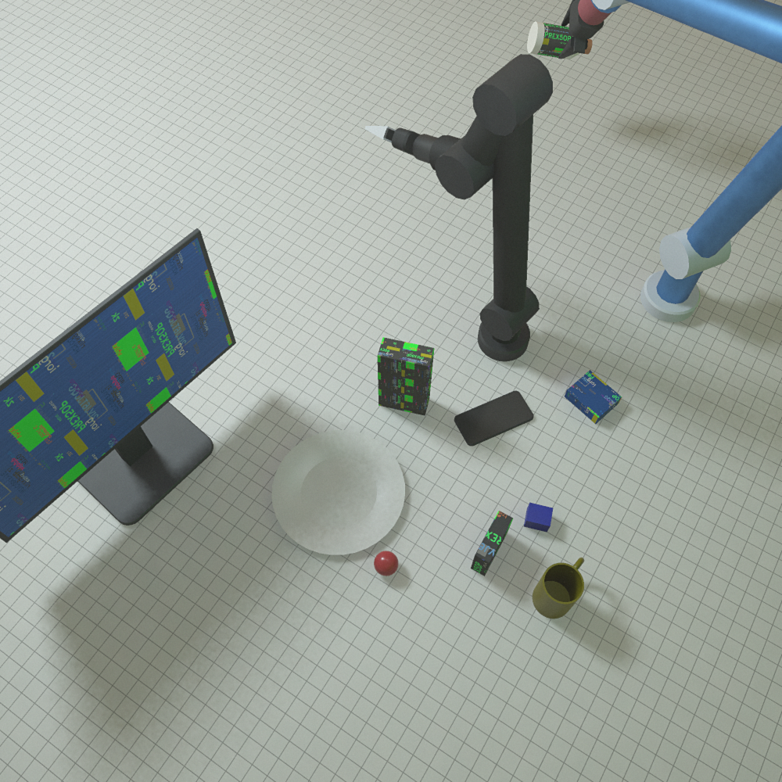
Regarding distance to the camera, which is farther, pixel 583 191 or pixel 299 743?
pixel 583 191

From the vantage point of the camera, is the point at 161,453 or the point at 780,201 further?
the point at 780,201

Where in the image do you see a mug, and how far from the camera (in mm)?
[560, 588], 1337 mm

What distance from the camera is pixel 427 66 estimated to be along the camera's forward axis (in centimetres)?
198.9

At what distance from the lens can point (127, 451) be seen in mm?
1401

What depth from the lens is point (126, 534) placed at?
1.39 meters

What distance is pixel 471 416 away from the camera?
1.49 meters

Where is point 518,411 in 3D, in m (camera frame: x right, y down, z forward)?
(0.245, 0.040, 1.498)

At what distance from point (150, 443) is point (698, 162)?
4.550 feet

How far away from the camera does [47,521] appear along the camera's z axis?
1.40 m

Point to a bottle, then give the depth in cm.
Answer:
[550, 40], 162.9 cm

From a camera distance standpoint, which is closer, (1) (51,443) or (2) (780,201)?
(1) (51,443)

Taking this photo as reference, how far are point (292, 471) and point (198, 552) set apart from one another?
218 millimetres

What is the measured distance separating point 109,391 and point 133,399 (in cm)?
6.9

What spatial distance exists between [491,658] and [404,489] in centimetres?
32.5

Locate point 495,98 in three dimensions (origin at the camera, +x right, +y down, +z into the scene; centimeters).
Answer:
(14.5, -40.6, 107.7)

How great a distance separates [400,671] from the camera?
1274mm

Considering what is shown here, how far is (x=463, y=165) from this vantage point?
1170 mm

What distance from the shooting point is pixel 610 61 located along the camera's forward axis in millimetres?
2001
